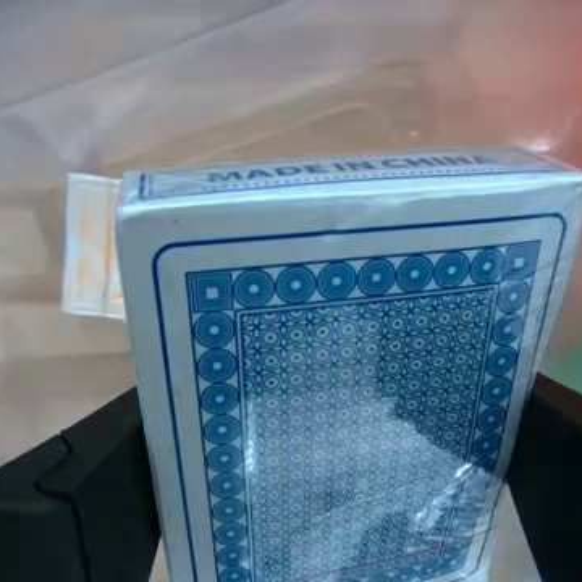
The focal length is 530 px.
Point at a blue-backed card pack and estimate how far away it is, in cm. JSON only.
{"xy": [351, 372], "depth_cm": 7.5}
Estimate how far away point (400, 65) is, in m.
0.249
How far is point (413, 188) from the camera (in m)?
0.065
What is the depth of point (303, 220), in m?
0.064
